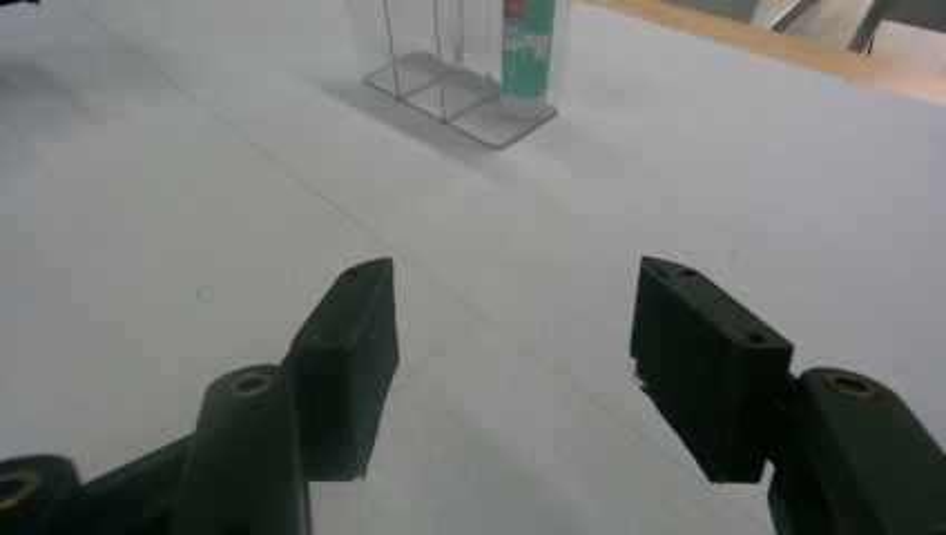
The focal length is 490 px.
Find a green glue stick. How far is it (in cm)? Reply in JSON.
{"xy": [520, 39], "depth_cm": 24.9}
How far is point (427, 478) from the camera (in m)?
0.152
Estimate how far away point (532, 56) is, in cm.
25.6
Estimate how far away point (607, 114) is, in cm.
28.8
